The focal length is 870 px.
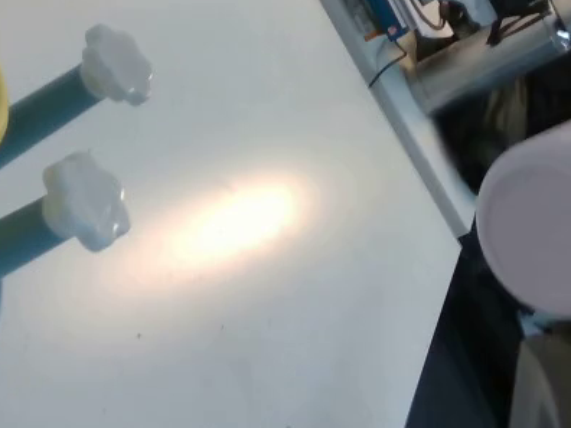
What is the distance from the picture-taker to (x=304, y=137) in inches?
31.76

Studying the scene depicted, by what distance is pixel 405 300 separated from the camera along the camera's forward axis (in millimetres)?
849

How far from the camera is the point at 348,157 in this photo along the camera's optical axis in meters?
0.886

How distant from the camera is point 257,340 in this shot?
57.9 centimetres

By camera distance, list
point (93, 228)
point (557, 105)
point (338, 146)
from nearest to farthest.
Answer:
point (93, 228) < point (338, 146) < point (557, 105)

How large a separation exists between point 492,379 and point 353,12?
1.308 meters

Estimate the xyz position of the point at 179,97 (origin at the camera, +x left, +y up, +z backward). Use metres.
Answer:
(0.076, 0.084, -0.622)

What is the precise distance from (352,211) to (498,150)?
378 millimetres

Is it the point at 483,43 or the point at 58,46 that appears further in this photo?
the point at 483,43

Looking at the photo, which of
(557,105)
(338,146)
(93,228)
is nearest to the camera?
(93,228)

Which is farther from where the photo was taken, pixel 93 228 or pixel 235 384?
pixel 235 384

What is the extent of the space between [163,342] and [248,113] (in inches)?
11.06

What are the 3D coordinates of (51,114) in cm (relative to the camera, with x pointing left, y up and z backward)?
(8.9, 3.8, -33.0)

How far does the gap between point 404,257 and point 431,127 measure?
29.8cm

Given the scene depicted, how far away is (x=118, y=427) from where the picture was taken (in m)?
0.430

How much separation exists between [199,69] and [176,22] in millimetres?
41

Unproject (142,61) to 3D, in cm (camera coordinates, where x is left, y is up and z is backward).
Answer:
(5.5, 5.8, -33.0)

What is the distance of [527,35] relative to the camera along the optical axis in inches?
42.92

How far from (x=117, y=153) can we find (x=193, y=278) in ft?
0.298

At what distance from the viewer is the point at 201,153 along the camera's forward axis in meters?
0.617

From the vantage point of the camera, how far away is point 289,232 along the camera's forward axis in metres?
0.694

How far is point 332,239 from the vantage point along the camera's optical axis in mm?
762

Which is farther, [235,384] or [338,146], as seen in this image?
[338,146]
